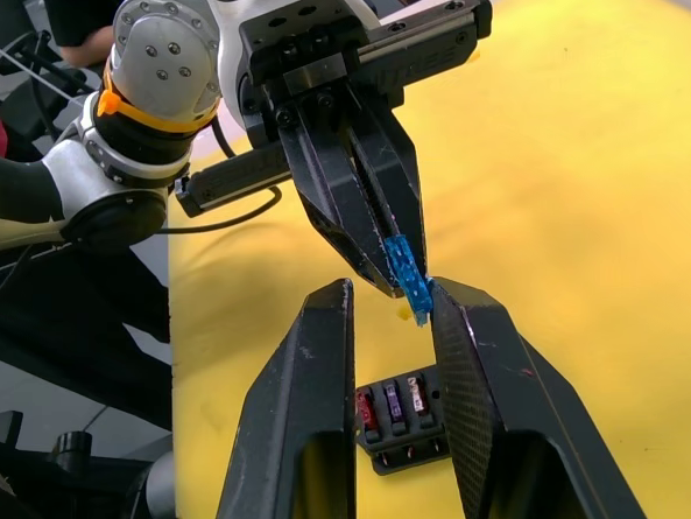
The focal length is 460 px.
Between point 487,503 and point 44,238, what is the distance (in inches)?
12.42

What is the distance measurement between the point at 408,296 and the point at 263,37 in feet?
0.297

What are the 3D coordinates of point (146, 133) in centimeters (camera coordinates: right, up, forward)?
(-11.2, 7.0, 25.8)

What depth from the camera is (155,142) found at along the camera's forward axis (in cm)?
26.5

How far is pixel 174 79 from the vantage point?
9.00 inches

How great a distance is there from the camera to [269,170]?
6.31 inches

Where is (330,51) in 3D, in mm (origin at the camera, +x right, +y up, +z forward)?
(-4, 62, 137)

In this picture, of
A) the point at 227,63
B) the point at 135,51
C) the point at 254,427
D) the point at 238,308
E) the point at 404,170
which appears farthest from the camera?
the point at 238,308

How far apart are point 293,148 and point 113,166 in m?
0.189

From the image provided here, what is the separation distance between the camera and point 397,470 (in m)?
0.246

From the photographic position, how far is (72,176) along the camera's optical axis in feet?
0.946

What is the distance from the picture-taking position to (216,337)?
356mm

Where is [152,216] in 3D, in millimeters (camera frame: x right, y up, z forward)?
(-130, 29, 310)

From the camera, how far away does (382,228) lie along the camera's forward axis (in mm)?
114

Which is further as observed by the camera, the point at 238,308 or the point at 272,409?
the point at 238,308

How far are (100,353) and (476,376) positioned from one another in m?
0.941

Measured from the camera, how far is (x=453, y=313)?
8.2cm

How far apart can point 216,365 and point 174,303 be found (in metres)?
0.085

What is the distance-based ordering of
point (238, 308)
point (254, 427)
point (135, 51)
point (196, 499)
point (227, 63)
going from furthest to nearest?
point (238, 308), point (196, 499), point (135, 51), point (227, 63), point (254, 427)

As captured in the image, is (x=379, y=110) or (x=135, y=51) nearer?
(x=379, y=110)

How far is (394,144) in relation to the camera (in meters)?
0.130

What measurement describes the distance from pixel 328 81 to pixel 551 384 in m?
0.109

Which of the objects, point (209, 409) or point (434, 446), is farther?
point (209, 409)
